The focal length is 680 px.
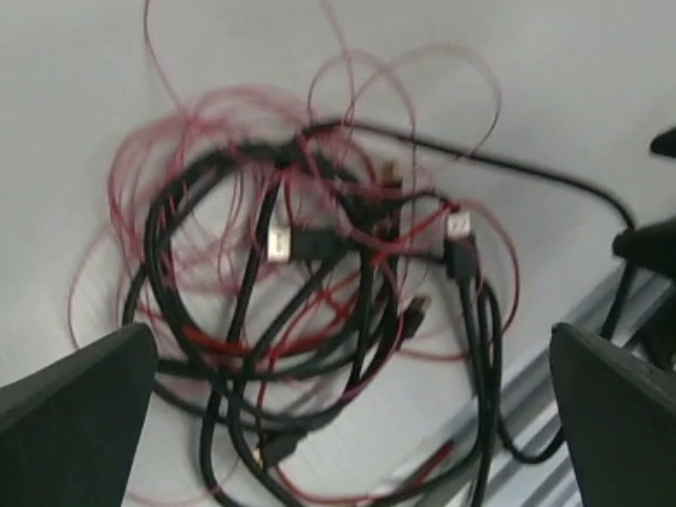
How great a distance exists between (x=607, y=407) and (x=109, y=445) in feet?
0.29

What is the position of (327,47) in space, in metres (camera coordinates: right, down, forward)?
(-0.006, -0.125, 0.416)

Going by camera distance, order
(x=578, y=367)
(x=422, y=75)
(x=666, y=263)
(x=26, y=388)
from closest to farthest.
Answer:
(x=26, y=388) < (x=578, y=367) < (x=666, y=263) < (x=422, y=75)

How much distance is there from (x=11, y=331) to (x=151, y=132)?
4.80 inches

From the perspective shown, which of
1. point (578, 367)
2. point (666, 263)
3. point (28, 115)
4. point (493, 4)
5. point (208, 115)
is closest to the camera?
point (578, 367)

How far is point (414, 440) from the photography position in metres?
0.41

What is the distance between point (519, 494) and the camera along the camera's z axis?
0.44 m

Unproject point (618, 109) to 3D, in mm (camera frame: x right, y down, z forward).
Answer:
(219, -112, 523)

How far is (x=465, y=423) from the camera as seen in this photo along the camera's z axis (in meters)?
0.43

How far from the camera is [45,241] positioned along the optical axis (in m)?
0.34

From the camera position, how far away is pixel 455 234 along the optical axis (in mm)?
410

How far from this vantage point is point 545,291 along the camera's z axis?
471 millimetres

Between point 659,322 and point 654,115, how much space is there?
16.8 centimetres

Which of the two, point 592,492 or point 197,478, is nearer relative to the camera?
point 592,492

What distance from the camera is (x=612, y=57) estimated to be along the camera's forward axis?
526mm

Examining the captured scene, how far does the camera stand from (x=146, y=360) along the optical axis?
0.15 metres

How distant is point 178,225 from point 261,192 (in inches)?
2.09

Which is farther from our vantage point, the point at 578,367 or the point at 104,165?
the point at 104,165

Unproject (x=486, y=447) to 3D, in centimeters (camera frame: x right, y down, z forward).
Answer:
(9.5, 12.3, 42.7)

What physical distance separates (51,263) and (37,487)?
25.9cm

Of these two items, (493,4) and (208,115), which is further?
(493,4)

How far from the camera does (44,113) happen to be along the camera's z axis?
1.119 ft

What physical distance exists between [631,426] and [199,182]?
11.67 inches
